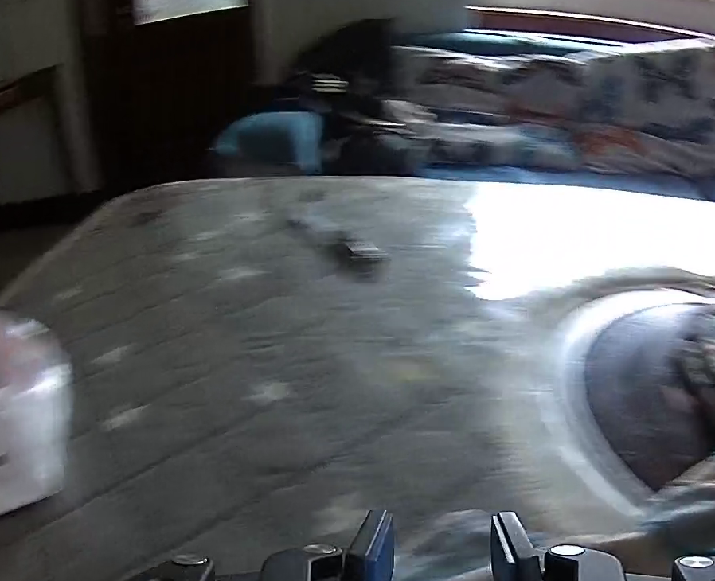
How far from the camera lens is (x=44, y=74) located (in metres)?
2.22

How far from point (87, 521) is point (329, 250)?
294mm

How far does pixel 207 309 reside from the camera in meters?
0.41

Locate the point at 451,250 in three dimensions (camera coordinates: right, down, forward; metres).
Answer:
(0.074, -0.033, 0.470)

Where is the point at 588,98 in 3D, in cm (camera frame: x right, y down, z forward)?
(72.1, -64.7, 174.0)

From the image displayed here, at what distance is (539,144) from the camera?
5.540ft

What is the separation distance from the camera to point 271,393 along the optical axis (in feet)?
1.07

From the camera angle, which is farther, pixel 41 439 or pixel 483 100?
pixel 483 100

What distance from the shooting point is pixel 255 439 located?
294mm

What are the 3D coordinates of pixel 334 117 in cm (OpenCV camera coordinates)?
(-7.1, -47.7, 157.6)

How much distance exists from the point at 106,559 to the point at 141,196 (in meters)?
0.51

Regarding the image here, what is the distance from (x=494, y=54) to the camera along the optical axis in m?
1.87

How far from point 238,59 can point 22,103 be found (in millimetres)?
956

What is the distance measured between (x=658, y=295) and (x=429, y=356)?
0.615ft

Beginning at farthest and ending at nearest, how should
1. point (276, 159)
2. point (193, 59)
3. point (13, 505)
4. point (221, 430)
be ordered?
point (193, 59) > point (276, 159) > point (221, 430) > point (13, 505)

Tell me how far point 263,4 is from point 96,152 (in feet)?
3.27

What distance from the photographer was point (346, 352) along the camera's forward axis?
1.162ft

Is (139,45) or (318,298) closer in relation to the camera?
(318,298)

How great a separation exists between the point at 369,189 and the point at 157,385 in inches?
13.38

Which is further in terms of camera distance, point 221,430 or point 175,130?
point 175,130

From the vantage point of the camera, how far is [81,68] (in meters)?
2.25

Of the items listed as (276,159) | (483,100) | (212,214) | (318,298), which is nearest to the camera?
(318,298)

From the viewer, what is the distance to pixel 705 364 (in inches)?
11.90
